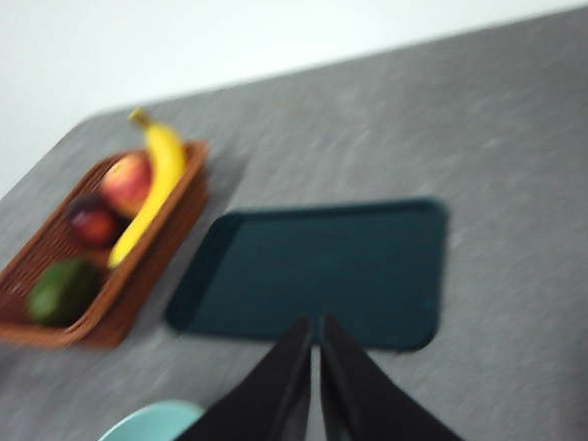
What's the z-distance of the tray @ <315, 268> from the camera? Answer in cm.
around 43.3 centimeters
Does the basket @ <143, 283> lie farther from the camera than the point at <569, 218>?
yes
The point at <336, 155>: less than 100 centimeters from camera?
yes
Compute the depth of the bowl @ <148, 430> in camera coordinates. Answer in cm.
around 33.5 centimeters
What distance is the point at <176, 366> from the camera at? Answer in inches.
around 16.5 inches
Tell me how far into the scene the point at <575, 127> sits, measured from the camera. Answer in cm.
around 43.4 centimeters
